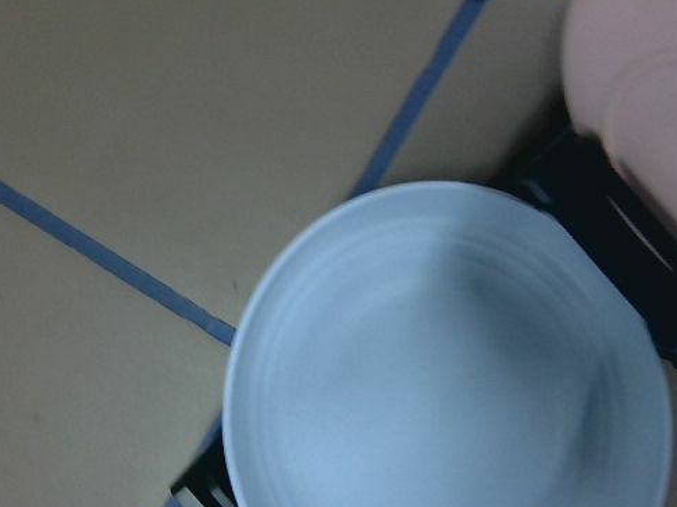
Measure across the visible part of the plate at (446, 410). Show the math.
Real size ≈ 19.7 cm
Edge pixels: (224, 418), (669, 418)
Size in the image = 669 - 224 = 445 px
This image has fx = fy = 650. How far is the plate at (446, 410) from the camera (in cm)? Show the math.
Depth = focal length * real size / size in the image = 650 * 19.7 / 445 = 28.8 cm
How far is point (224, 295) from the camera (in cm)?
33.3
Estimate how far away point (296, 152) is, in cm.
32.3
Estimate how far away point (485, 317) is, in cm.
31.3
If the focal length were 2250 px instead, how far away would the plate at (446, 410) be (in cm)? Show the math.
Depth = focal length * real size / size in the image = 2250 * 19.7 / 445 = 99.6 cm
